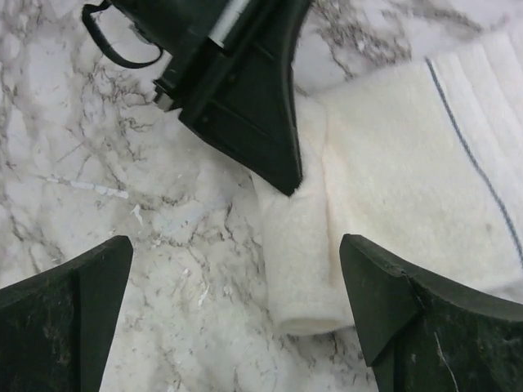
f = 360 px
Query: Determine whether the plain cream terry-cloth towel seen at [448, 143] is within 40 centimetres of the end-effector fingertips. Yes or no?
Result: Yes.
